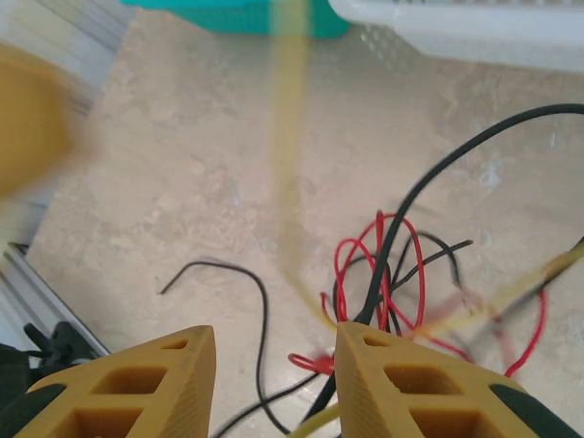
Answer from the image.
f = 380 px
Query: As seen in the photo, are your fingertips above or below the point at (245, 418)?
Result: Above.
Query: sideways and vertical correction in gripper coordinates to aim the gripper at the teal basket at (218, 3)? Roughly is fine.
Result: 5 cm to the left / 8 cm up.
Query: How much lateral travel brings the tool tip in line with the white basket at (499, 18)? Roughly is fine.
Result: 11 cm to the right.
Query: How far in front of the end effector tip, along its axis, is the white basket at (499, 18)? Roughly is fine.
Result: 14 cm.
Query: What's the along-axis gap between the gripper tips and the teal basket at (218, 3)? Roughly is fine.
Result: 28 cm.
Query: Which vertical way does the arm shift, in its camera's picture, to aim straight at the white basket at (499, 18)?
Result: Up.
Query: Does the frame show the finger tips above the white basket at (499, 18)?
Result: No.
